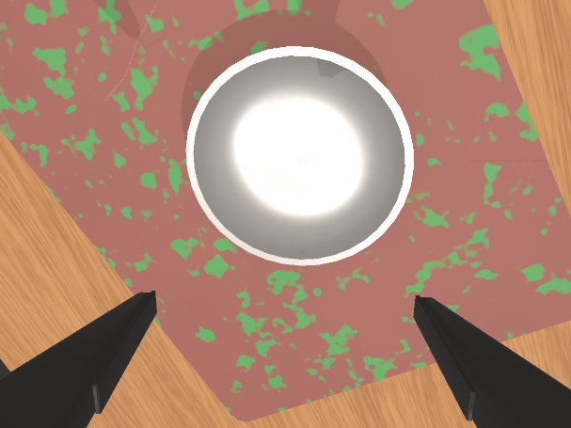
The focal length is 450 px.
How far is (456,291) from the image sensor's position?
0.684 feet

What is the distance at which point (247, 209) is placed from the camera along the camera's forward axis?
0.643 feet

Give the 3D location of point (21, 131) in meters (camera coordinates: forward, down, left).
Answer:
(0.207, -0.038, 0.121)

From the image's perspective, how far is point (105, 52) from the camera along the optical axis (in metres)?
0.186

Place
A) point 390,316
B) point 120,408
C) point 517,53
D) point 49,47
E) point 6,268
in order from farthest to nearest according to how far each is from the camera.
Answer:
point 120,408 > point 6,268 > point 390,316 > point 49,47 > point 517,53

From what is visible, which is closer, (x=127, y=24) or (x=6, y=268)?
(x=127, y=24)

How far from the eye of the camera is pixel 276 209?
19.9cm

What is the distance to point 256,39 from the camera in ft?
0.574

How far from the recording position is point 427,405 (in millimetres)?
241

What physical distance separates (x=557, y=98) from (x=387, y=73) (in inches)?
2.49

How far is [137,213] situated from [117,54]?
72mm

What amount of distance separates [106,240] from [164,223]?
0.034 m

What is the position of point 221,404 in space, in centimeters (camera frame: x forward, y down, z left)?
(26.4, 11.1, 3.7)

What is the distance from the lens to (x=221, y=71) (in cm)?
18.2

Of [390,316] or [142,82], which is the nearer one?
[142,82]

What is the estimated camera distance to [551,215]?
187mm

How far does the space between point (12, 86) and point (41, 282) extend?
0.105 meters

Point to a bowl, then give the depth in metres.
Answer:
(299, 155), 0.188 metres
